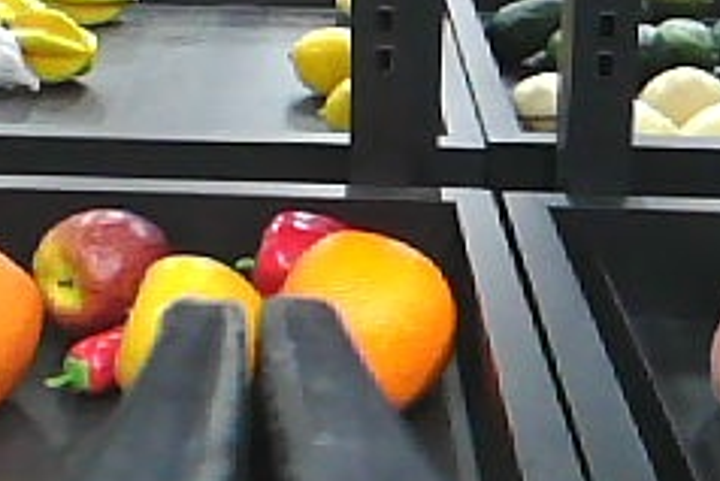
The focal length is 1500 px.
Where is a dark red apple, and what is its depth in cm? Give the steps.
Position in the image: (89, 261)
Endpoints: (54, 320), (128, 210)
Apparent size = sqrt((128 - 54)**2 + (320 - 210)**2) = 133 px
Actual size ~ 7.2 cm
Depth = focal length * actual size / apparent size = 1500 * 7.2 / 133 = 81.2 cm
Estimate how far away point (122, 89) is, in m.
1.353
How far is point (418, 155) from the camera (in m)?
0.915
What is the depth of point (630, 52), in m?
0.877
